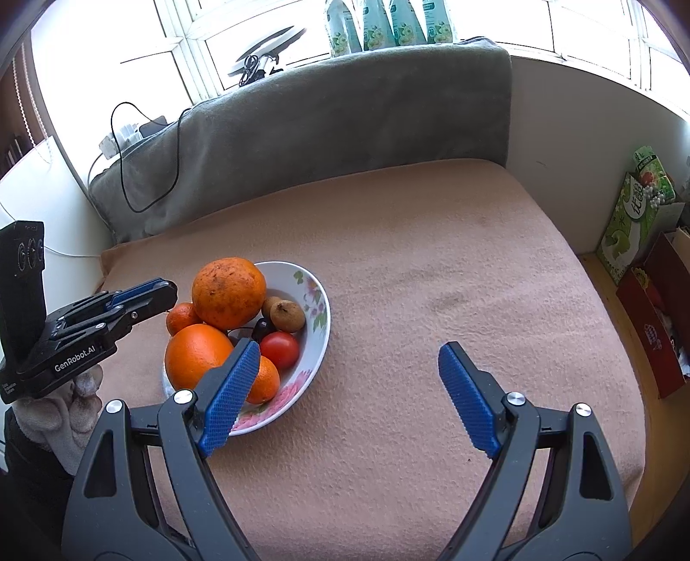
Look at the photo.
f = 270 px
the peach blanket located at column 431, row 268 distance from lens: 244 millimetres
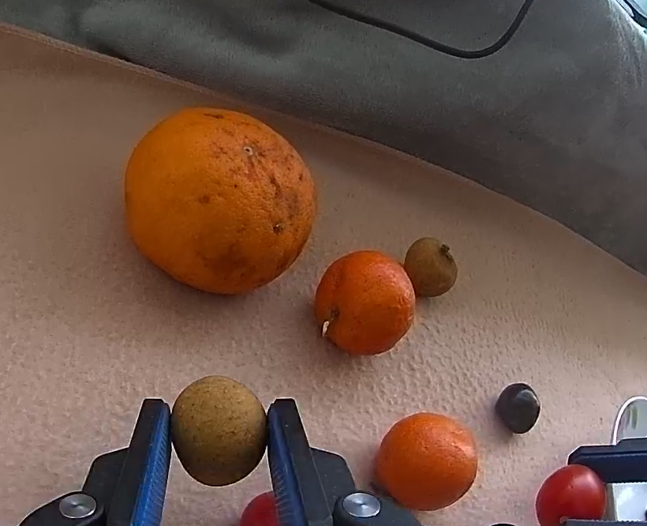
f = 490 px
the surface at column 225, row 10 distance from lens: 227 millimetres
